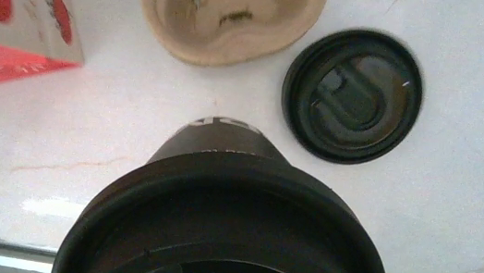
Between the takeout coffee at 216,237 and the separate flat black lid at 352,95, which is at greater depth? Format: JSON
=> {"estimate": "separate flat black lid"}
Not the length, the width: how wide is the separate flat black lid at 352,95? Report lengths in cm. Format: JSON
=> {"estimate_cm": 8.7}
